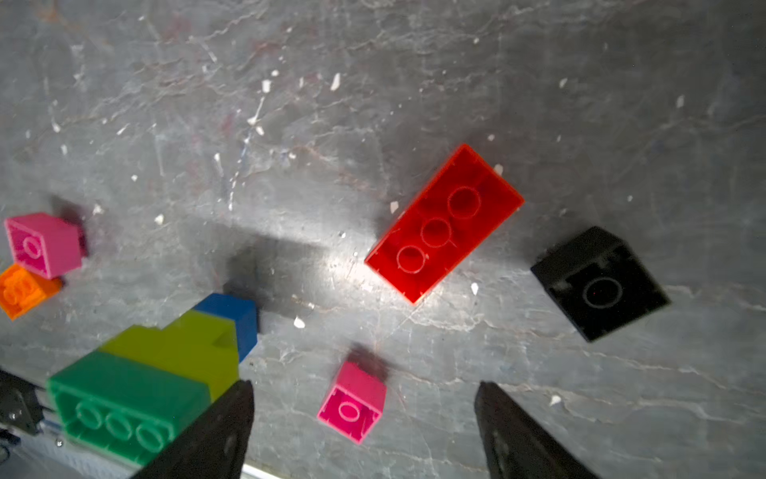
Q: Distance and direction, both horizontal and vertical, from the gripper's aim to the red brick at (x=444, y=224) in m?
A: right 0.032 and up 0.041
